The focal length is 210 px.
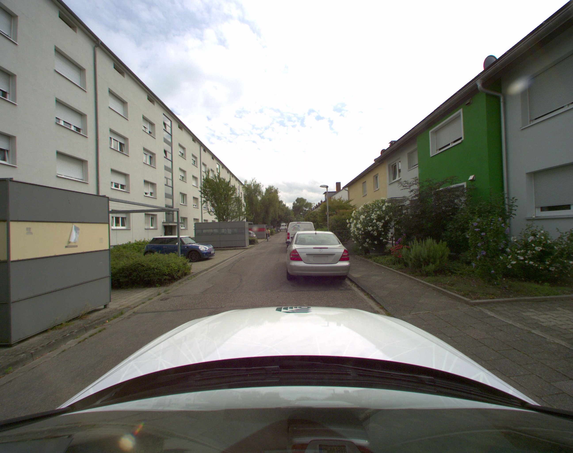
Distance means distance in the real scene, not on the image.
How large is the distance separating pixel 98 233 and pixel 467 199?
9.27 m

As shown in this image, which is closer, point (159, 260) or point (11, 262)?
point (11, 262)

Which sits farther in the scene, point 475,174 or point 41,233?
point 475,174

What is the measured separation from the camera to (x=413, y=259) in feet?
19.6

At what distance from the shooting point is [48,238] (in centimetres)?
335

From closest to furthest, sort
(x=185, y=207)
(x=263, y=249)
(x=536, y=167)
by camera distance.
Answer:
(x=536, y=167), (x=263, y=249), (x=185, y=207)

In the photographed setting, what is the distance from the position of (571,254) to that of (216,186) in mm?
23159

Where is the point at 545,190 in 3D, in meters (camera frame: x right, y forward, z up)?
(7.14, 6.00, 0.97)

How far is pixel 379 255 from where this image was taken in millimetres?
8447

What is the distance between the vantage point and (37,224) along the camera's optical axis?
321cm

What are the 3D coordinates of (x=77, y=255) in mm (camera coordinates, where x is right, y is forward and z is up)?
(-3771, 3791, -521)

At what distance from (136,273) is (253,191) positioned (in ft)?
146

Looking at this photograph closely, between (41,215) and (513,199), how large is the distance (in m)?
9.79

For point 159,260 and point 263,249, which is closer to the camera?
point 159,260

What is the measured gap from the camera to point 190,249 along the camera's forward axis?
11.4 meters

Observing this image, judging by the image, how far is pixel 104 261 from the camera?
435 cm

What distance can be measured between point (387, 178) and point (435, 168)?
18.3ft

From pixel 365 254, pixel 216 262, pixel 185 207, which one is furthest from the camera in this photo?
pixel 185 207

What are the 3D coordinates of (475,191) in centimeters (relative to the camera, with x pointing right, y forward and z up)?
(637, 738, 114)

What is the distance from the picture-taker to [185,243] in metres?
11.6

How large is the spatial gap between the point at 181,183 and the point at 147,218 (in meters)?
7.23

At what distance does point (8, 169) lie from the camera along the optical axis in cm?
936

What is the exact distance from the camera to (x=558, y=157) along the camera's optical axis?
5516 millimetres
